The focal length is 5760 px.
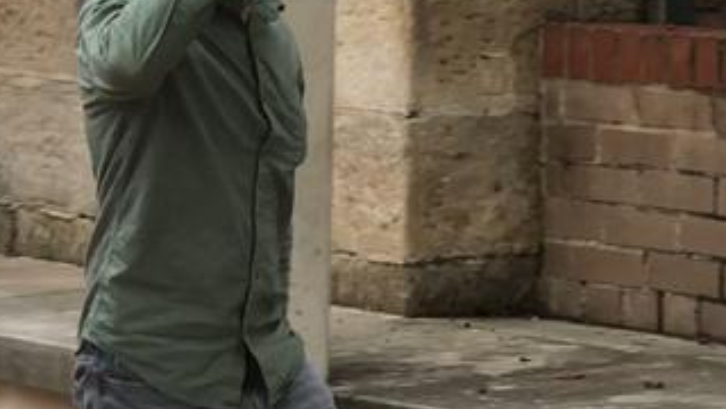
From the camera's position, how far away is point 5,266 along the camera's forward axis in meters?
16.2

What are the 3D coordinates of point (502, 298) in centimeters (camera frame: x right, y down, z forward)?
(36, 24, 1471)

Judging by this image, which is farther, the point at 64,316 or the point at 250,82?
the point at 64,316

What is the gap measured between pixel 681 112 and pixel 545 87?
2.20 feet

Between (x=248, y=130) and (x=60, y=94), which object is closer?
(x=248, y=130)

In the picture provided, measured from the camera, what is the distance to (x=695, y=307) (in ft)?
46.3

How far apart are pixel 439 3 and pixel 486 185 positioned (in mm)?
535

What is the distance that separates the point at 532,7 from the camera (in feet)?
47.9

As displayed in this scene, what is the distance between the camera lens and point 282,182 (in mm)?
9580

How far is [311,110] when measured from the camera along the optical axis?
12.6m

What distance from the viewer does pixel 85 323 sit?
31.5 ft

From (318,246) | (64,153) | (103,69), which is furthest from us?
(64,153)

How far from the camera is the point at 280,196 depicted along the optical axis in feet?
31.5

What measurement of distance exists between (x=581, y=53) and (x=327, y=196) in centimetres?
190

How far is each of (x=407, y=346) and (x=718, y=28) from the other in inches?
55.0

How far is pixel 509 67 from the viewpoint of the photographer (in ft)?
47.7

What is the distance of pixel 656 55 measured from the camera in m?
14.2

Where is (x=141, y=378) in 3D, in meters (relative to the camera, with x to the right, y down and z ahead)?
(-0.36, 0.28, 9.44)

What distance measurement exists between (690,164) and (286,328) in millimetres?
4346

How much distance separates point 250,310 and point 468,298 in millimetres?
5137

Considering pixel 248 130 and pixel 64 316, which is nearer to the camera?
pixel 248 130

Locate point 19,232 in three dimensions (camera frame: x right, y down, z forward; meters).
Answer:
(-0.99, 0.08, 16.59)

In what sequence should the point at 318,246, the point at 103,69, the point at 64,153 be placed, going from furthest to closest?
the point at 64,153 > the point at 318,246 > the point at 103,69
